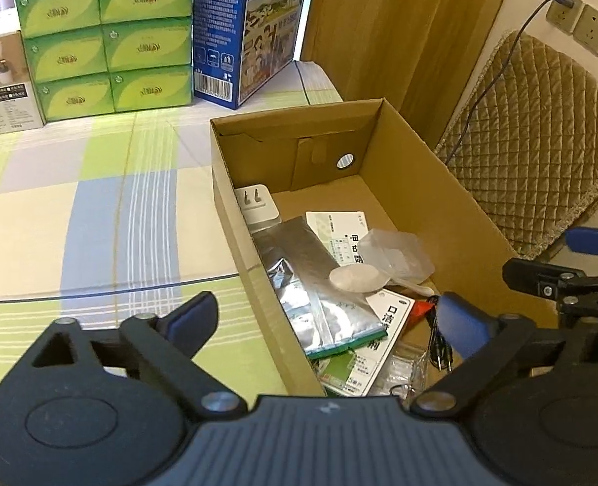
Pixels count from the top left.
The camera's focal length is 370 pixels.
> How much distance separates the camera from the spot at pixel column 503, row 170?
approx. 75 centimeters
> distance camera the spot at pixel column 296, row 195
approx. 48 centimeters
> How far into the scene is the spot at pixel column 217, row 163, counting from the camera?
approx. 35 centimeters
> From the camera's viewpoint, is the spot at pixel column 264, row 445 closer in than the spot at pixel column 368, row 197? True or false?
true
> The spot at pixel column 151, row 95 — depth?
approx. 52 centimeters
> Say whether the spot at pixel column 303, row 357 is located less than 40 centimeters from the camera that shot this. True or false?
true
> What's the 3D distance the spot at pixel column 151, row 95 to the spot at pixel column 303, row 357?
approx. 49 centimeters
